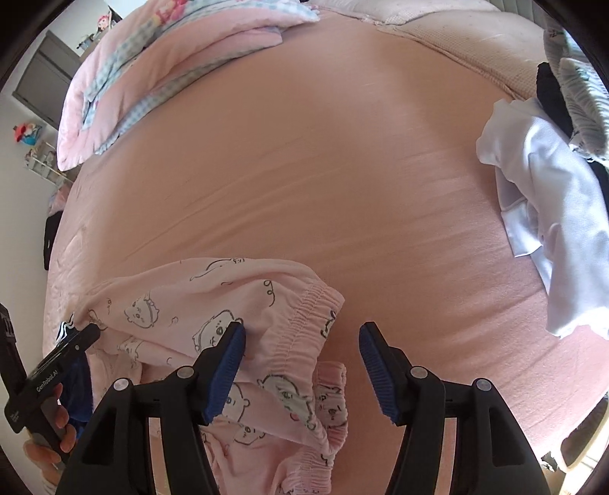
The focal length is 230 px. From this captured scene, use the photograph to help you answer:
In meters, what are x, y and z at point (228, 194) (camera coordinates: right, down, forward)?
(-0.084, -0.077, 0.240)

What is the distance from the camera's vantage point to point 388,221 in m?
0.171

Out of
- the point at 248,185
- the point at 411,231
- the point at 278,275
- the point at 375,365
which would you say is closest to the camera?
the point at 375,365

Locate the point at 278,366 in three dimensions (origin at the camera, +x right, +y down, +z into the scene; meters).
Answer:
(-0.012, 0.047, 0.101)

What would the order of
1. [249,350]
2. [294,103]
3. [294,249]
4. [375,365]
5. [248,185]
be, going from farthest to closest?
[294,103] → [248,185] → [294,249] → [249,350] → [375,365]

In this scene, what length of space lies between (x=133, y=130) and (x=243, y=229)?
2.371 ft

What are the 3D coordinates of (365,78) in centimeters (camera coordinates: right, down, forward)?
(8.3, -25.3, 23.6)

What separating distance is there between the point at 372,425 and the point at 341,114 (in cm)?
29.7

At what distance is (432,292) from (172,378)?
0.512 feet

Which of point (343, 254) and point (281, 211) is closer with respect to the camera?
point (343, 254)

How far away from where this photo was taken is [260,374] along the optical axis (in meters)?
0.104

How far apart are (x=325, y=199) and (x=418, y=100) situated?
0.578ft

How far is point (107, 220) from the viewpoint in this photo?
0.370 m

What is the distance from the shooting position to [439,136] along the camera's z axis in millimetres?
177

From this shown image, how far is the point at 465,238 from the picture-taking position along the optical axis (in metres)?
0.145

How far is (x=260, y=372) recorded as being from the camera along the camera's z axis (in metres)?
0.105

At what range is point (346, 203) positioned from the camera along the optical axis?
0.188 meters

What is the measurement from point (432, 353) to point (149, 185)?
1.482ft

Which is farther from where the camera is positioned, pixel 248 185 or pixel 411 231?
pixel 248 185

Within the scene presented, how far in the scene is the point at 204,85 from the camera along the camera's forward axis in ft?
1.354

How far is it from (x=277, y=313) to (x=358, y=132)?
19.7cm

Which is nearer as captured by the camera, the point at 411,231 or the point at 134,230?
the point at 411,231

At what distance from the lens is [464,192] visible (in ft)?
0.507
